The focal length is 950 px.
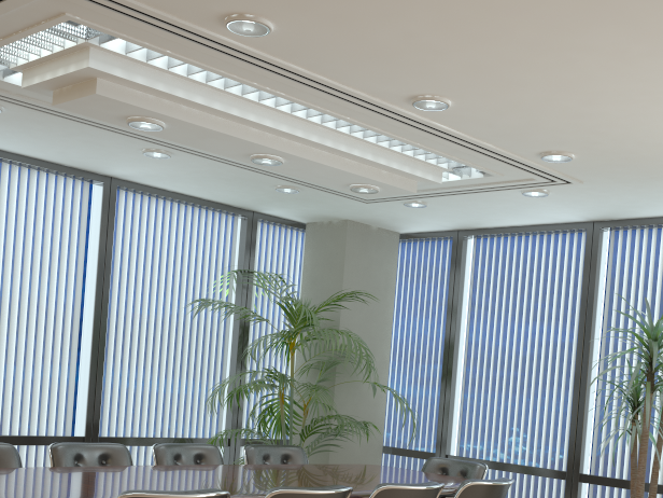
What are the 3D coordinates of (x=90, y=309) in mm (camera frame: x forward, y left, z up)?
(8303, 2087, -531)

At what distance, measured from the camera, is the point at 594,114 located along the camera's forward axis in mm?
5486

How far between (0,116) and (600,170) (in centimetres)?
413

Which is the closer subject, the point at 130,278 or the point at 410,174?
the point at 410,174

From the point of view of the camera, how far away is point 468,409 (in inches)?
367

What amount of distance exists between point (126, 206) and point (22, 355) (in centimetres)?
167

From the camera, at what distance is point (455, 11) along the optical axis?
13.9 ft

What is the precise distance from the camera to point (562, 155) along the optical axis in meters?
6.35

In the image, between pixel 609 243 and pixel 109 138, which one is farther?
pixel 609 243

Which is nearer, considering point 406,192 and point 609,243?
point 406,192

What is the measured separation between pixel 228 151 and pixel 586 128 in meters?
2.24

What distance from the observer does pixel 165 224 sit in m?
8.96

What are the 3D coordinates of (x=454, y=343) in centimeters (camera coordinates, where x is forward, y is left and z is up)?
(948, -124, -94)

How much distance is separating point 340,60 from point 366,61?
0.13m

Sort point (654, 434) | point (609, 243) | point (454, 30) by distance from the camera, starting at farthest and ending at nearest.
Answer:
point (609, 243) → point (654, 434) → point (454, 30)

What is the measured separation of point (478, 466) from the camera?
24.7 ft

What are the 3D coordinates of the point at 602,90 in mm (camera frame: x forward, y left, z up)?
(5058, -1398, 807)

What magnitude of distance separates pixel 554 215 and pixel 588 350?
124 cm

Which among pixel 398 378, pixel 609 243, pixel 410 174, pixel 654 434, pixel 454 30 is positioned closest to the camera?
pixel 454 30

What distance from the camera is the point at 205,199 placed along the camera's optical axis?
9.17m

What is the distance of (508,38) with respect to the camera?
176 inches

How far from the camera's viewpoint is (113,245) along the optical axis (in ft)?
28.3

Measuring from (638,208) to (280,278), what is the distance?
3.56 meters
